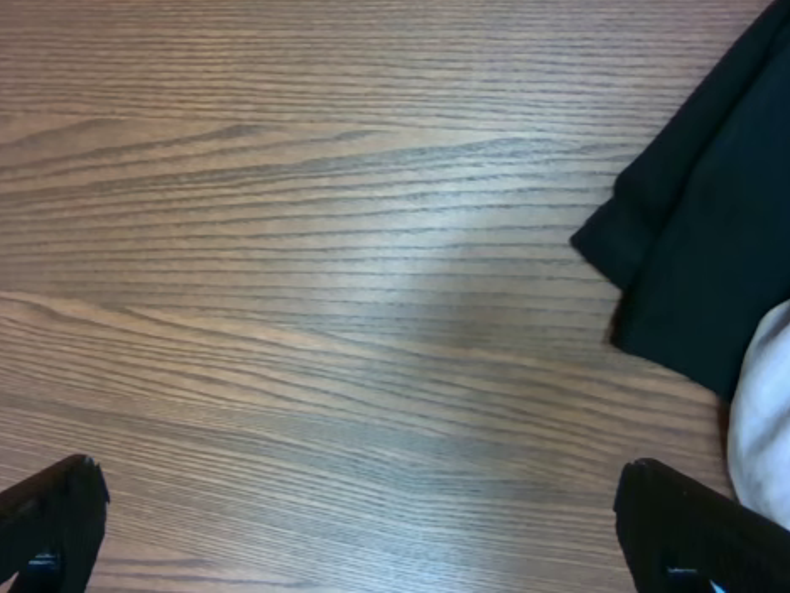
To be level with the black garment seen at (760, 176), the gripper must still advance 18.8 cm.
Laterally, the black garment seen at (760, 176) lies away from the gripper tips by 19.1 cm to the right.
